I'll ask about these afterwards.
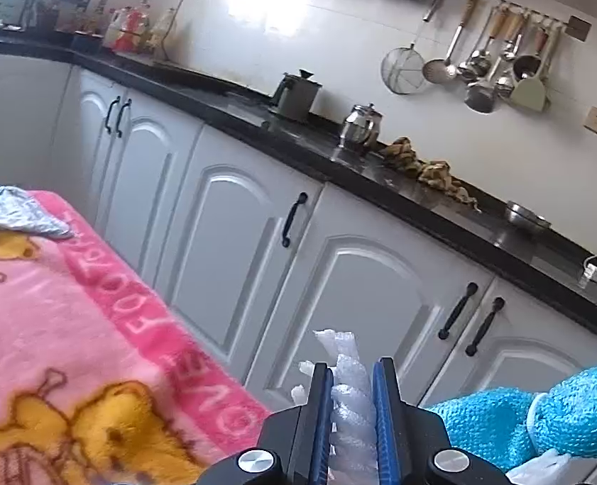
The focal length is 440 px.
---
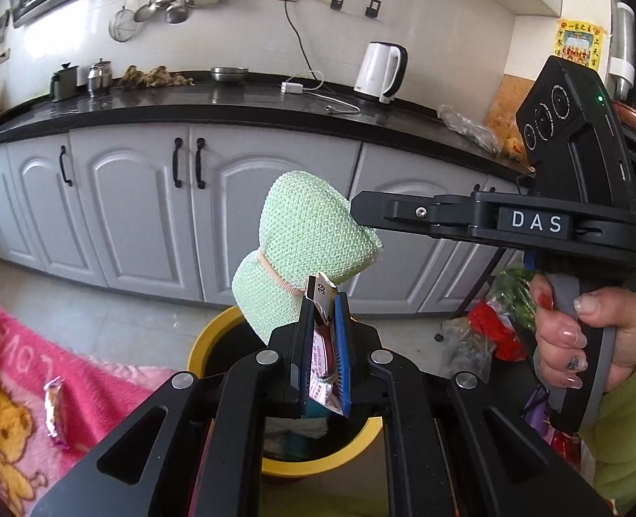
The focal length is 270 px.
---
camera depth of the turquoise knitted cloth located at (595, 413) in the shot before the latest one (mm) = 140
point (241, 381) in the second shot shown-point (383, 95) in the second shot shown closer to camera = point (241, 381) in the second shot shown
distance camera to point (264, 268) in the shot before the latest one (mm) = 1022
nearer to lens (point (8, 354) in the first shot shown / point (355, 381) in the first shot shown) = point (355, 381) in the first shot shown
